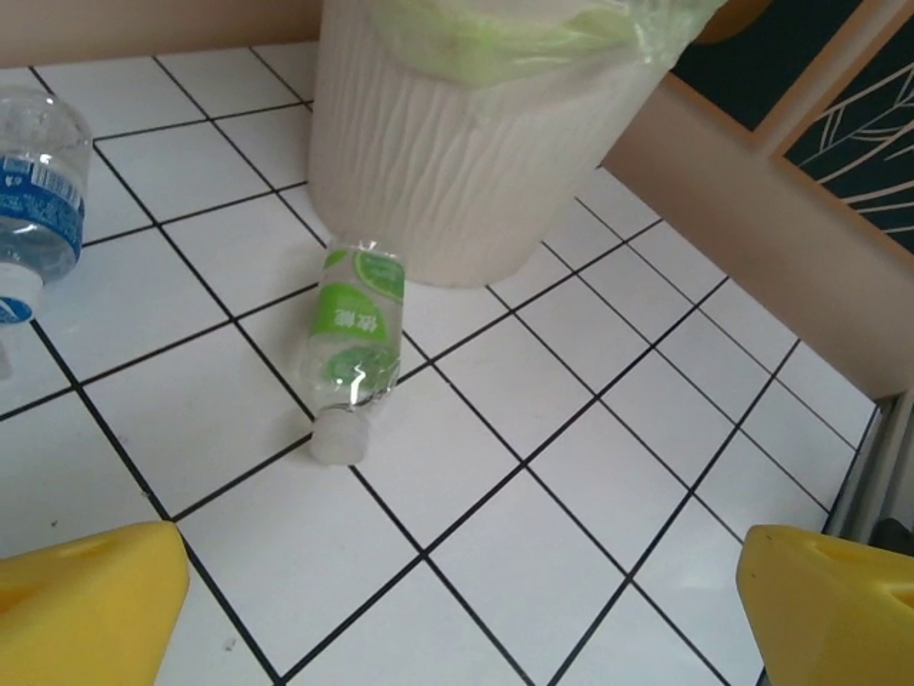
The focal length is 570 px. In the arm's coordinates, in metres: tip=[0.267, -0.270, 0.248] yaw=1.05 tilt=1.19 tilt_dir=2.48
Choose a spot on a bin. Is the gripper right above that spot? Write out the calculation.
Bin: pixel (457, 143)
Spot straight below the gripper: below the picture
Error right in the picture ≈ 0.031 m
Error up in the picture ≈ 0.288 m
Picture right, in the arm's axes = (cos(yaw), sin(yaw)) = (cos(1.05), sin(1.05)) = (0.498, 0.867)
Picture up, in the arm's axes = (-sin(yaw), cos(yaw)) = (-0.867, 0.498)
Move = error right × picture right + error up × picture up = 0.031 × (0.498, 0.867) + 0.288 × (-0.867, 0.498) = (-0.234, 0.170) m
New position = tip + move = (0.267, -0.270) + (-0.234, 0.170) = (0.033, -0.100) m
Distance to move = √((-0.234)² + 0.170²) = 0.289 m
Lined up (within 0.02 m)? 0.289 ≥ 0.02, so no
